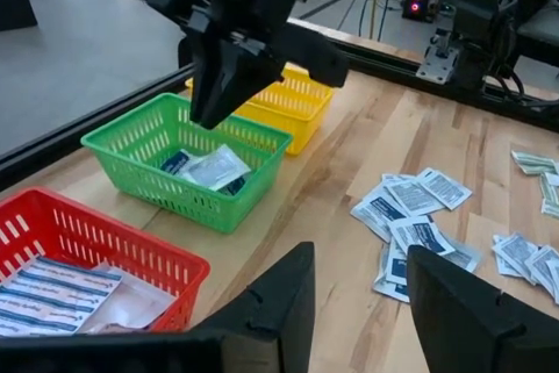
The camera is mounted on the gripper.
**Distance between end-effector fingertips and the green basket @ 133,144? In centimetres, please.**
33.2 cm.

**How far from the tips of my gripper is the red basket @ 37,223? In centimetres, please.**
27.5 cm.

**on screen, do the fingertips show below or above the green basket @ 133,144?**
Below.

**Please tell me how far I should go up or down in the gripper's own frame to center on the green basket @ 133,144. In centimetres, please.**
Down by 2.4 cm.

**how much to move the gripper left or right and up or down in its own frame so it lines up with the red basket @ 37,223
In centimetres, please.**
Left by 22.4 cm, then down by 5.7 cm.

